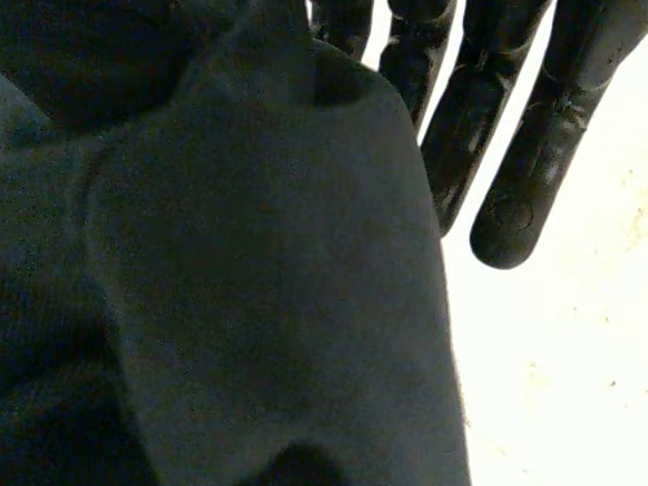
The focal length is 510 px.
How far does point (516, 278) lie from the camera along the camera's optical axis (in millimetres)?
651

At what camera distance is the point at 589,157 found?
0.620 m

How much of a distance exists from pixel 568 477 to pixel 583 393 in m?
0.100

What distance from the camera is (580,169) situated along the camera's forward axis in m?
0.625

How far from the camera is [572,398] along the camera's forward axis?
58.8 cm

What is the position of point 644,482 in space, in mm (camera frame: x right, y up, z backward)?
(349, -261, -529)

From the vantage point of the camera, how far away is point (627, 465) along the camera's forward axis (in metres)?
0.542

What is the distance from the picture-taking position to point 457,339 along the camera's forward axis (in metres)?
0.688

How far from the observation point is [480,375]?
0.661m

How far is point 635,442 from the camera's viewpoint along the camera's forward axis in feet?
1.775

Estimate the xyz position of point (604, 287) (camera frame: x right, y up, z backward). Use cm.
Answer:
(33.2, -5.3, -58.6)

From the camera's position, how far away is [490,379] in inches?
25.64

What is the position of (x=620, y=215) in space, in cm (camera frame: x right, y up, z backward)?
(35.2, 3.3, -58.8)
